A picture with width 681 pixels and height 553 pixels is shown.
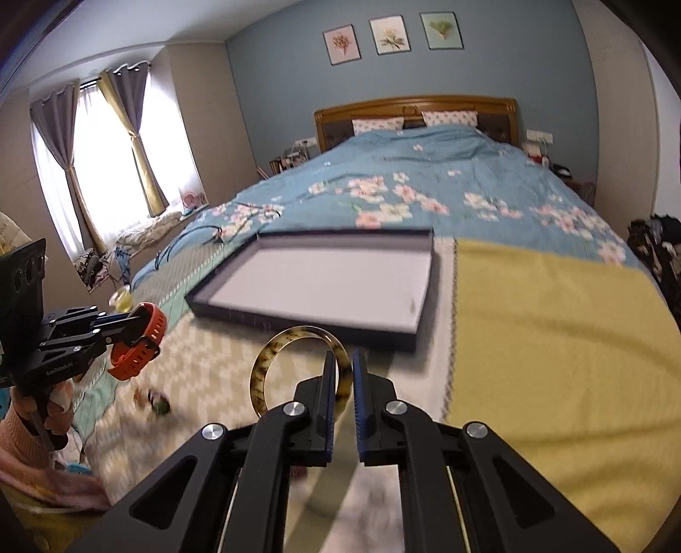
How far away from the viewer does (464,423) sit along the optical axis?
0.15 m

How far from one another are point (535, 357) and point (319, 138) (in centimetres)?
259.8

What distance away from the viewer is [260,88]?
207.5 centimetres

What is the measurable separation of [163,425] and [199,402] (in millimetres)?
50

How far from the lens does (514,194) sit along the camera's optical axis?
0.73 meters

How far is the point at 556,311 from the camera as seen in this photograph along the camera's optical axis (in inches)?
8.11

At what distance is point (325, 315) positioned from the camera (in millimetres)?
279

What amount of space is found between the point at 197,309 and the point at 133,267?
2.07 m

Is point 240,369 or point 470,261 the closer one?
point 240,369

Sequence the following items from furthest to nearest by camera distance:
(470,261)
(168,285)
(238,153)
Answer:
1. (238,153)
2. (168,285)
3. (470,261)

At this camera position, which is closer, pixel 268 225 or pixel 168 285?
pixel 168 285

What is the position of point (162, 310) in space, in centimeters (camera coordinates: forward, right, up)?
(35.8, -29.6, -2.6)

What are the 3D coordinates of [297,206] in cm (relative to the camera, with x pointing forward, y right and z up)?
(76.8, -13.8, 27.2)

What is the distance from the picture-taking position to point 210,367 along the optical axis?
0.807 feet

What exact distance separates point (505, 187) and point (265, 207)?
3.234ft

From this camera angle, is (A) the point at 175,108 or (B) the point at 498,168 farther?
(A) the point at 175,108

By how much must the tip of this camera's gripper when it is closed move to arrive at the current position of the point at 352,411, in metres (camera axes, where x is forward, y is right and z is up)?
(0.056, 0.007, -0.052)

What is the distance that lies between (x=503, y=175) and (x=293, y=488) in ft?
4.08

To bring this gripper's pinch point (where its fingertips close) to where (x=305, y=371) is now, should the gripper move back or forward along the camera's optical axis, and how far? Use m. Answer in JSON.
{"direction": "forward", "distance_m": 0.096}

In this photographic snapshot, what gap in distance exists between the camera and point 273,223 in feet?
2.29

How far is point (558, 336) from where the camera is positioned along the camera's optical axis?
184 mm

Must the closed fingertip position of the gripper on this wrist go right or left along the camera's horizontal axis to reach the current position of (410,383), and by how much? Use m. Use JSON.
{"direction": "right", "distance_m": 0.053}

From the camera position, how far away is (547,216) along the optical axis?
0.56 metres

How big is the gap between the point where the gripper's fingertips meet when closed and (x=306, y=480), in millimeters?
96

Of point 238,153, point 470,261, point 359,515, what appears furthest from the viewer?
point 238,153

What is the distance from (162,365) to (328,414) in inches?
11.03

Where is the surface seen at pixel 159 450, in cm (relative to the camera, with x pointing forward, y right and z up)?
(16.6, -16.9, -14.5)
